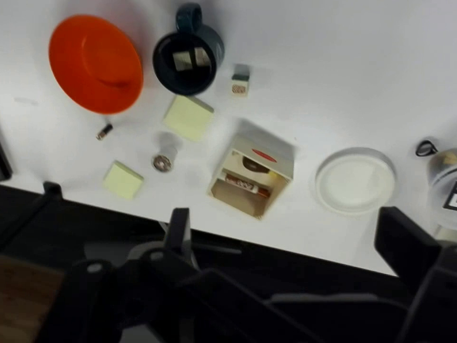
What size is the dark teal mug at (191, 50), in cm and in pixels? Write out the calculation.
Physical size ≈ 11.8 cm
Opposite edges: (168, 89), (207, 25)
Size in the image = sqrt((207 - 168)^2 + (89 - 25)^2) = 75 px
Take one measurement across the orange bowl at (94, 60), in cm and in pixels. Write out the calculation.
Physical size ≈ 15.4 cm
Opposite edges: (61, 87), (130, 41)
Size in the image = sqrt((130 - 61)^2 + (87 - 41)^2) = 83 px
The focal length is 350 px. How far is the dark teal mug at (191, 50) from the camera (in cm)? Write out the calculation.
Distance = focal length * physical size / size in the image = 350 * 11.8 / 75 = 55.1 cm
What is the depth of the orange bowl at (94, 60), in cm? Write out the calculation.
Distance = focal length * physical size / size in the image = 350 * 15.4 / 83 = 64.9 cm
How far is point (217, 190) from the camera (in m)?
0.74
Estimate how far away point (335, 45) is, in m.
0.56
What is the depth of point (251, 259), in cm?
204.5
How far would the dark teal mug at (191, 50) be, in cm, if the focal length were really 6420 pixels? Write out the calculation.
Distance = focal length * physical size / size in the image = 6420 * 11.8 / 75 = 1010.1 cm
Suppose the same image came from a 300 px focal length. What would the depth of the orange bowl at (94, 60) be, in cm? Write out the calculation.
Distance = focal length * physical size / size in the image = 300 * 15.4 / 83 = 55.7 cm
